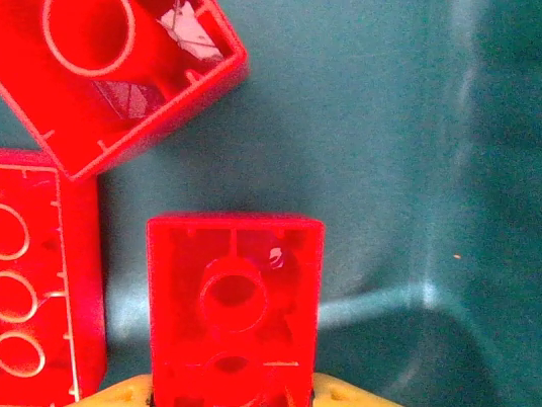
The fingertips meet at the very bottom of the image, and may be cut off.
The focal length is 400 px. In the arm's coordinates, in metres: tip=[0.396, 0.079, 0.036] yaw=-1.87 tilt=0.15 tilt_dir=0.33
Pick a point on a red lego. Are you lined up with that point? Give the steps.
Red lego: pixel (11, 228)
Where the gripper would land: (231, 397)
Offset right in the image ≈ -0.052 m
Offset up in the image ≈ 0.038 m
Image right, in the arm's axes = (cos(yaw), sin(yaw)) = (cos(-1.87), sin(-1.87)) = (-0.295, -0.956)
Image up, in the arm's axes = (-sin(yaw), cos(yaw)) = (0.956, -0.295)
Move = offset right × image right + offset up × image up = -0.052 × (-0.295, -0.956) + 0.038 × (0.956, -0.295) = (0.052, 0.039) m
Goal = tip + move = (0.396, 0.079) + (0.052, 0.039) = (0.448, 0.118) m
Distance to move = √(0.052² + 0.039²) = 0.065 m
Lined up (within 0.02 m)? 0.065 ≥ 0.02, so no
